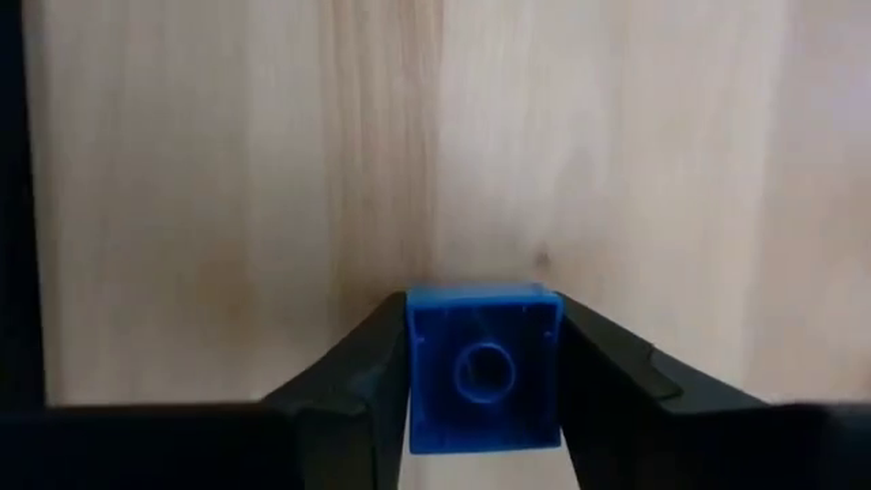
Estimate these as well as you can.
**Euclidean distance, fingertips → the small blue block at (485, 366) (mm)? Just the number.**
24

